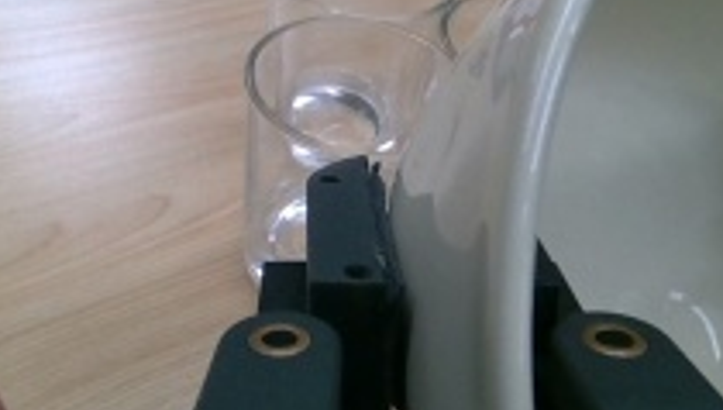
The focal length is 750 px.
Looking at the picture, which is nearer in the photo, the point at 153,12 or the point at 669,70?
the point at 669,70

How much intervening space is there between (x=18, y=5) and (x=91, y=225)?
16.1 cm

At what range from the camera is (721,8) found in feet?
0.38

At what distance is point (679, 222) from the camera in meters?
0.14

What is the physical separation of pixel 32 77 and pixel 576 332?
0.32m

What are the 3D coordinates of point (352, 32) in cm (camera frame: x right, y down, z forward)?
(-0.3, -6.0, 26.0)

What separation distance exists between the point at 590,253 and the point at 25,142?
0.25 meters

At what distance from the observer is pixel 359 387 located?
0.264ft

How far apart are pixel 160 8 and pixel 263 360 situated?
359 millimetres

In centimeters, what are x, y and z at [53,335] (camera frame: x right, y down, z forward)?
(-10.2, 4.3, 24.5)

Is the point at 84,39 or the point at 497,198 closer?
the point at 497,198

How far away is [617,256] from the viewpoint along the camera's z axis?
0.476ft

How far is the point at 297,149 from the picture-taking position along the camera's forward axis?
0.701 ft

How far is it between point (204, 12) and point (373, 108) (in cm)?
16.5

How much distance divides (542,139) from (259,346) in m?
0.03

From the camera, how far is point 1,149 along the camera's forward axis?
30.0cm

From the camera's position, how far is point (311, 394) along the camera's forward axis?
6.3 cm

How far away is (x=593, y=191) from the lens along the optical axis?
5.44 inches

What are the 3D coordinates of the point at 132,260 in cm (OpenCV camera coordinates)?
(-8.4, 2.0, 27.3)

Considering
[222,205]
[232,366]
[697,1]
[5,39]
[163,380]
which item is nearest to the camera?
[232,366]

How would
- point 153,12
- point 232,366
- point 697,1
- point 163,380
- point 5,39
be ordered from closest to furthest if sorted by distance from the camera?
point 232,366, point 697,1, point 163,380, point 5,39, point 153,12

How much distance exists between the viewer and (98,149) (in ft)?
1.01

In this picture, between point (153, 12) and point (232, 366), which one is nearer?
point (232, 366)
